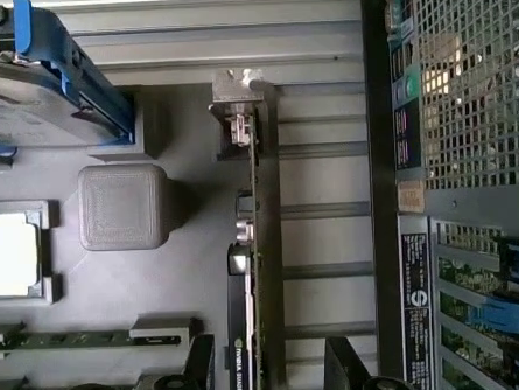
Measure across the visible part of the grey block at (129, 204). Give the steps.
True size ≈ 2.9 cm
Opposite edges: (127, 162), (132, 249)
Size in the image = √((132 - 127)² + (249 - 162)²) = 87 px
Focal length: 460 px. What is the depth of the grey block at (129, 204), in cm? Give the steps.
Depth = focal length · true size / size in the image = 460 · 2.9 / 87 = 15.3 cm
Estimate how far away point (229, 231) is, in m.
0.29
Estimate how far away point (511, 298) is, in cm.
16.4
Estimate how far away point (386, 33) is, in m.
0.28
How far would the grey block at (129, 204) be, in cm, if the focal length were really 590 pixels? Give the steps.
Depth = focal length · true size / size in the image = 590 · 2.9 / 87 = 19.7 cm
